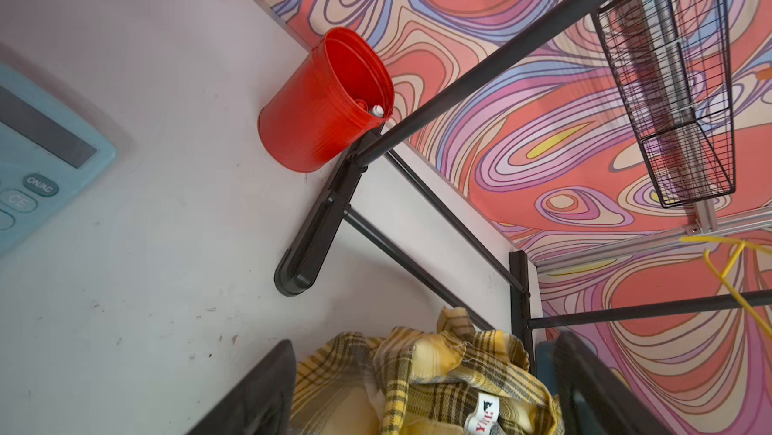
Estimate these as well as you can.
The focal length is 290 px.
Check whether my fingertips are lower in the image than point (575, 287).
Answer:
Yes.
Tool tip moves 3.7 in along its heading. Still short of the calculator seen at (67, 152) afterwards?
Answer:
yes
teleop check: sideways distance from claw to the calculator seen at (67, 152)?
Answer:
Something like 260 mm left.
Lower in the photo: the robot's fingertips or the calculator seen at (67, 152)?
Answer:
The robot's fingertips are lower in the photo.
